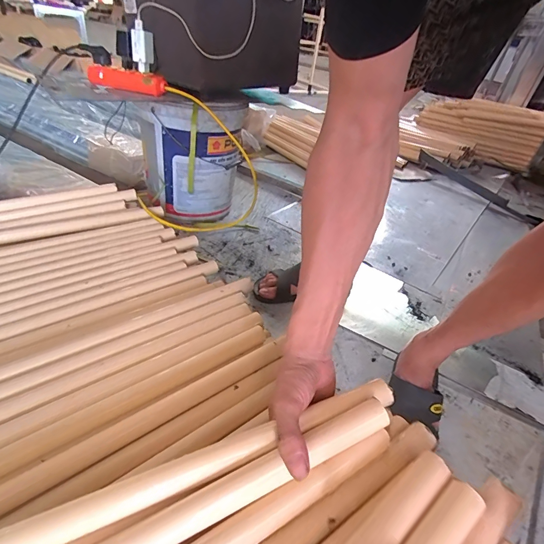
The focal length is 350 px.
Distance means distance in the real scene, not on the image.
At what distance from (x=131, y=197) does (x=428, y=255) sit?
84.9 centimetres

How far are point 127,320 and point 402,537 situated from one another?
447mm

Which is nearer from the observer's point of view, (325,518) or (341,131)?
(325,518)

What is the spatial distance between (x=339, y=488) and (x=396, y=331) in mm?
509

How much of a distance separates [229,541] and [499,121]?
223.2 centimetres

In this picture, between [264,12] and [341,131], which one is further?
[264,12]

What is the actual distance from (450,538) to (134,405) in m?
0.358

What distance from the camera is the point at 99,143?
1195 mm

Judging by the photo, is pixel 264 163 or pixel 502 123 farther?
pixel 502 123

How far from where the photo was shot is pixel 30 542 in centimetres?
27.4

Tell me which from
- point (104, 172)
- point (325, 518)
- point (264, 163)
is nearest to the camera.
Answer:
point (325, 518)

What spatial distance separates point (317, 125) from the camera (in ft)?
6.284

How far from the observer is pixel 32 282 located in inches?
23.98

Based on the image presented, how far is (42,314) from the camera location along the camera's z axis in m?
0.551

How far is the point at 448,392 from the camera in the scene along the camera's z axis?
2.152ft

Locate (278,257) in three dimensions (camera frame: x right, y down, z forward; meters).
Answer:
(0.018, -0.040, 0.956)

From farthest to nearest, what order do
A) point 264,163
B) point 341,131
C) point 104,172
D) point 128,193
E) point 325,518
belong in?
point 264,163, point 104,172, point 128,193, point 341,131, point 325,518

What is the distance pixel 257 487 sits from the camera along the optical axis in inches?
11.72

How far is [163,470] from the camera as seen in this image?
0.307 meters

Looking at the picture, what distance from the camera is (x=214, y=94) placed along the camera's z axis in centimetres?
77.4

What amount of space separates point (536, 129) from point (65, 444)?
7.499ft

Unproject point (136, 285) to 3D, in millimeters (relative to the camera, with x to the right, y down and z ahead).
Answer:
(-243, 24, 631)

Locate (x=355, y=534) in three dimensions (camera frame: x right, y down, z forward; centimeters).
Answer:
(6.4, 20.3, 27.1)
